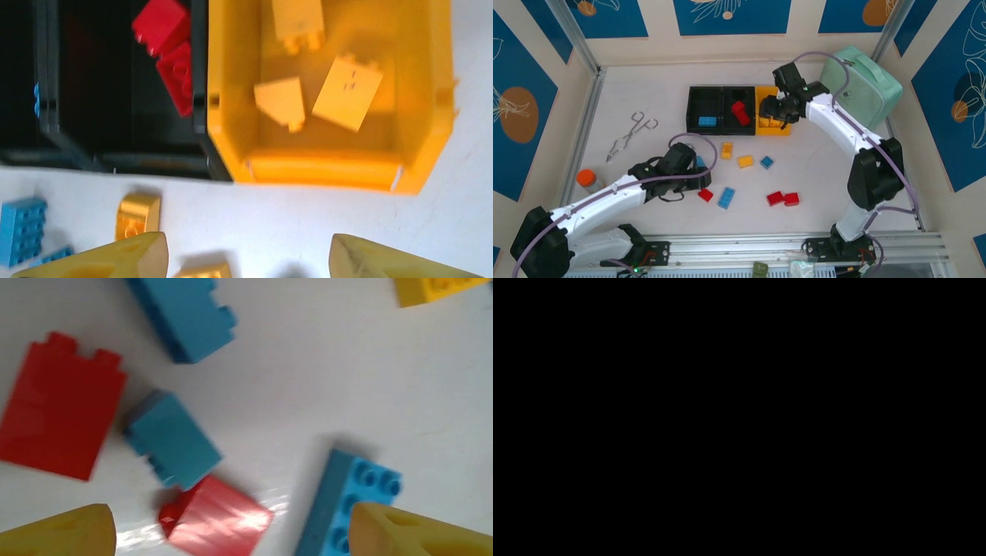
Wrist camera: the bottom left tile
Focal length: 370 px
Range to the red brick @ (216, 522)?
6.1 inches.

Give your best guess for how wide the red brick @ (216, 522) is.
1.6 inches.

